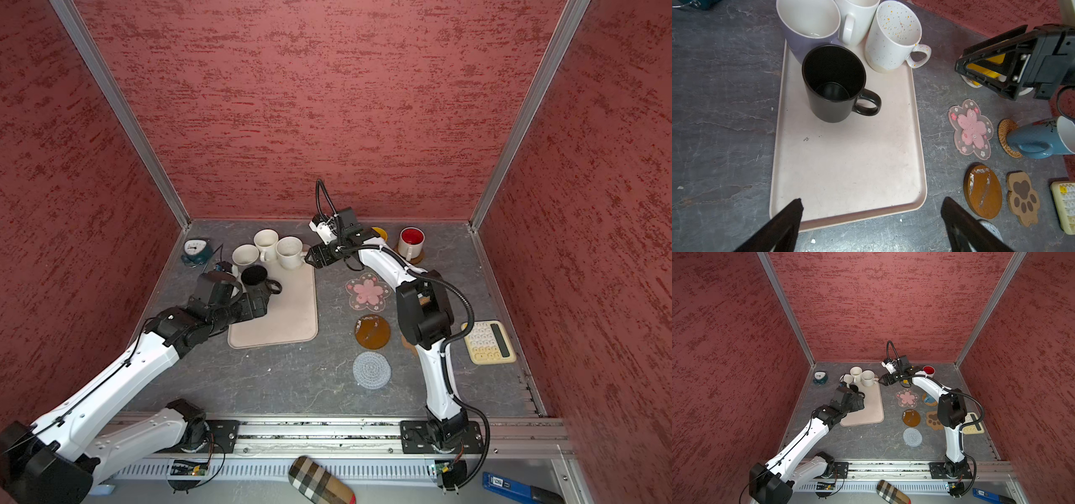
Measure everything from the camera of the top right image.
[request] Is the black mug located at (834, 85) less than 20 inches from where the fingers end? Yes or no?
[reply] Yes.
